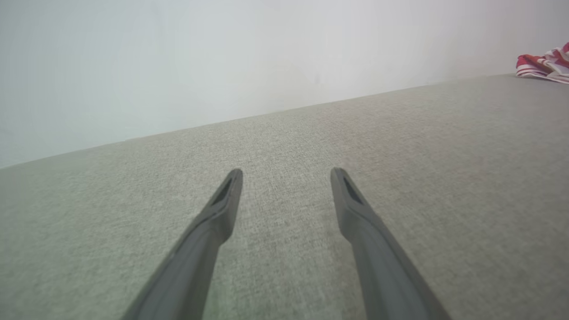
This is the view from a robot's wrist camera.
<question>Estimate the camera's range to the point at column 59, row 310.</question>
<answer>3.5 inches.</answer>
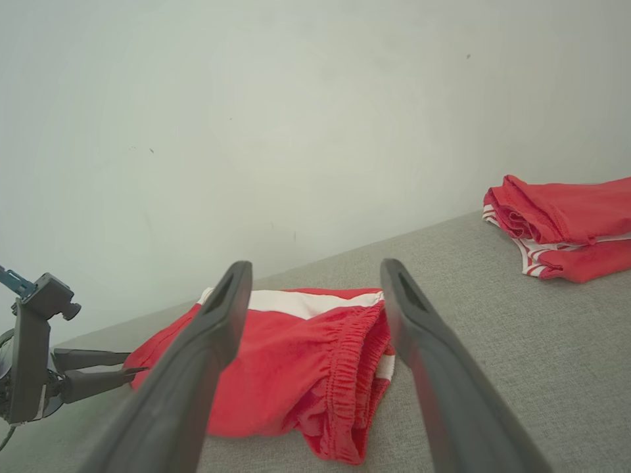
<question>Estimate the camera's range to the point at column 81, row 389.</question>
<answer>11.7 inches.</answer>
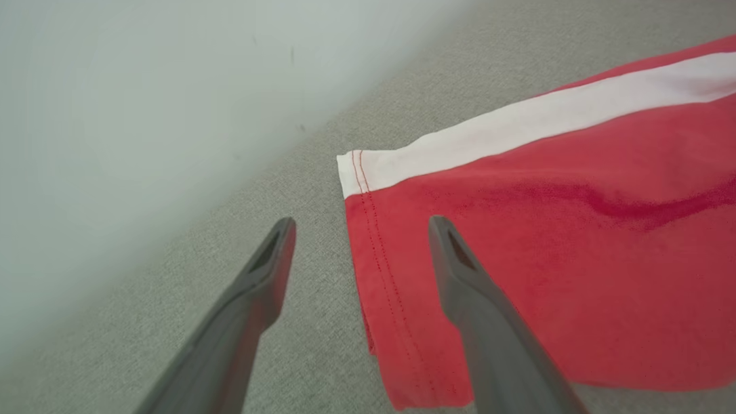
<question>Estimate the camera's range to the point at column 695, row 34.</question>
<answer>12.0 inches.</answer>
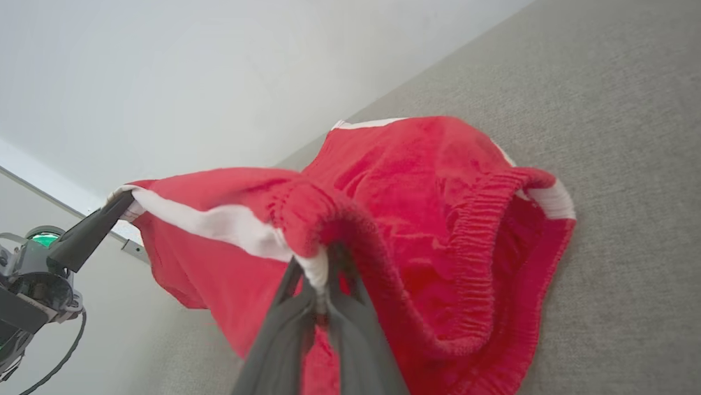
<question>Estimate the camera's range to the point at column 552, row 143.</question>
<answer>8.2 inches.</answer>
